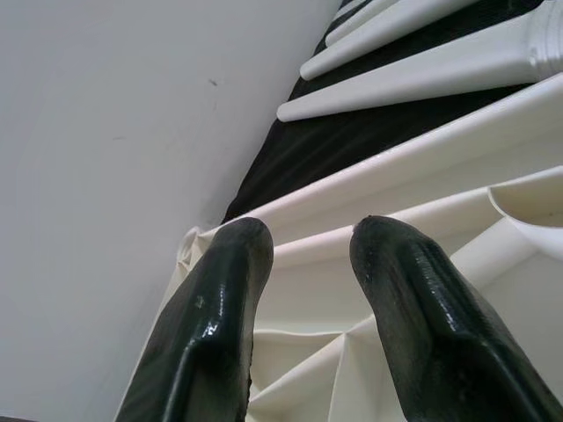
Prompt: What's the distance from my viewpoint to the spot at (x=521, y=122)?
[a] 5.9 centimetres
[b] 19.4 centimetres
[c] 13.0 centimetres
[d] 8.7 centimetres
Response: b

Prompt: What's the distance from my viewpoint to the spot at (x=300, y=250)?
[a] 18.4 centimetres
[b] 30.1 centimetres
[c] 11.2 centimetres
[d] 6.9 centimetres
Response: b

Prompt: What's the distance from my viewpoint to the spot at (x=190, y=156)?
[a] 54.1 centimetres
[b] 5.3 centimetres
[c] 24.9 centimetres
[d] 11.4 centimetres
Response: a

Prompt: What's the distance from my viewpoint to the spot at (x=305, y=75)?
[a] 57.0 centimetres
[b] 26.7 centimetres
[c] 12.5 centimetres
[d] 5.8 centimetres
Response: a

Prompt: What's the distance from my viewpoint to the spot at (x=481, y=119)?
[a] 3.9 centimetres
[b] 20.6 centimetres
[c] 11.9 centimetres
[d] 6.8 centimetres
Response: b

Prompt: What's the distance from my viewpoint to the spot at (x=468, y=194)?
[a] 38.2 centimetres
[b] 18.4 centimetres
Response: b

